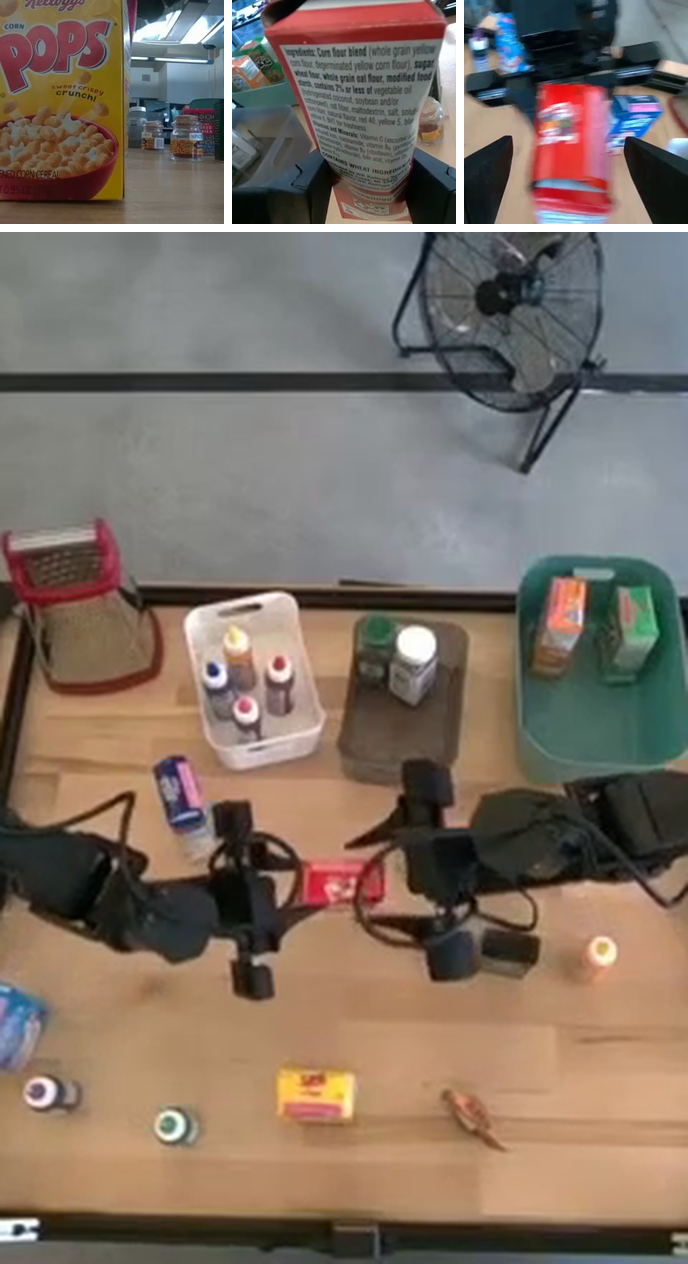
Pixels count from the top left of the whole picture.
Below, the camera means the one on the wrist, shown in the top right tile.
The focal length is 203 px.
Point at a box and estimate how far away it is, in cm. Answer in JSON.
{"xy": [568, 134], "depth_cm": 10.6}
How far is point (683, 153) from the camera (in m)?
0.36
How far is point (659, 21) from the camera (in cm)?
335.9
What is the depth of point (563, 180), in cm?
9.3
